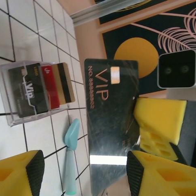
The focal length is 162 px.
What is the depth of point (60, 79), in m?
0.341
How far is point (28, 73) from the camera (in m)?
0.282
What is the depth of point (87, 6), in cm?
71.0
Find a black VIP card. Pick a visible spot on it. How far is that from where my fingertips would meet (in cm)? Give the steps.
Where the fingertips would meet: at (85, 157), depth ≈ 9.4 cm
Black VIP card: at (112, 122), depth ≈ 11.0 cm
Forward = object depth − fingertip depth = 11.0 − 9.4 = 1.6 cm
Right of the fingertips ≈ 1.8 cm
Down from the fingertips ≈ -1.8 cm
Distance = √(forward² + right² + down²) = √(1.6² + 1.8² + (-1.8)²) = 3.0 cm
